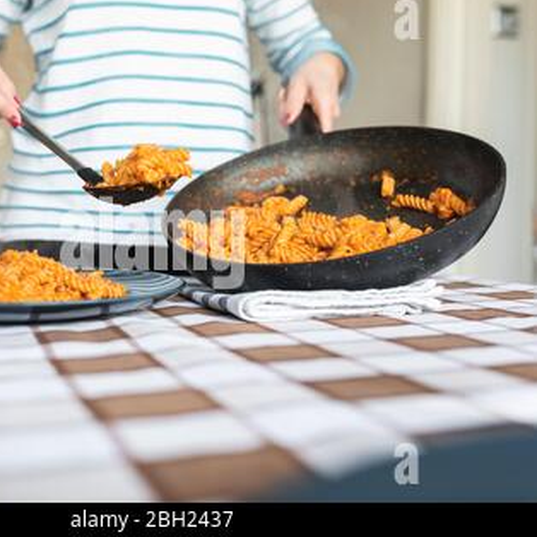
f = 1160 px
Determine whether the white folded cloth near (320, 301) or the black frying pan near (349, 195) is closer to the camera. Return JSON.
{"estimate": "white folded cloth"}

checking depth order, the blue plate near (93, 308) or the black serving spoon near (93, 175) nearer the camera? Return JSON.
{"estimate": "blue plate"}

If I drew a straight line from the black serving spoon near (93, 175) to the blue plate near (93, 308), how long would it be? In cm, please. Return JSON.
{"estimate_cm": 28.9}

